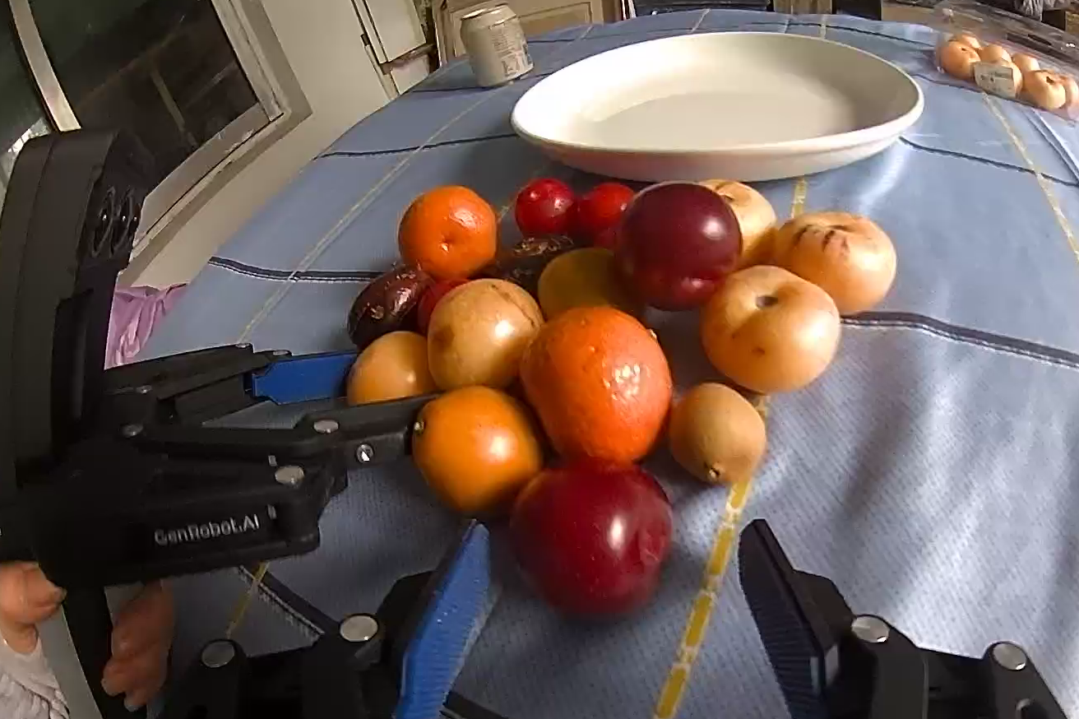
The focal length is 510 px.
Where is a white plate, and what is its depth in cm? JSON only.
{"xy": [700, 105], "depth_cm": 30.1}
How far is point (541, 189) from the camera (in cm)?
21.3
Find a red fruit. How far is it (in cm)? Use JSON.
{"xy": [590, 525], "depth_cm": 11.1}
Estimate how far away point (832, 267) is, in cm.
15.1
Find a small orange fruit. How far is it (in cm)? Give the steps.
Position in the image: (595, 373)
Edge pixels: (562, 313), (639, 458)
Span in pixels = sqrt((639 - 562)^2 + (458 - 313)^2) = 164 px
Actual span ≈ 4.5 cm
Distance from the camera = focal length * actual span / span in pixels = 510 * 4.5 / 164 = 14.0 cm
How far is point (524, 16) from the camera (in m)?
1.13
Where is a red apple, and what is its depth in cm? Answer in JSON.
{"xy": [544, 202], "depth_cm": 21.1}
